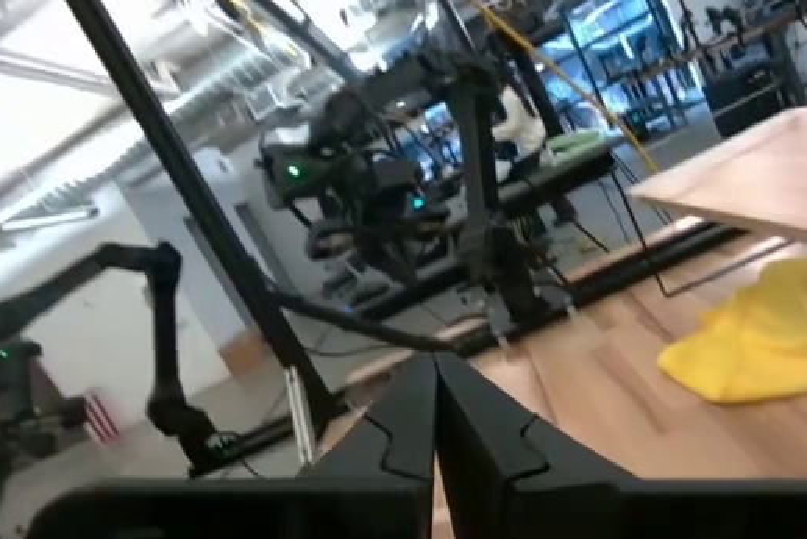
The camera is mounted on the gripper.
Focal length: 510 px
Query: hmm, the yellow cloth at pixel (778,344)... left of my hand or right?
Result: Right.
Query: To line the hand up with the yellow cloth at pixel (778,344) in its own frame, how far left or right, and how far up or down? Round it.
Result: Right 31cm, then down 14cm.
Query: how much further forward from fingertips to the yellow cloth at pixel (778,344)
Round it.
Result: 28cm.
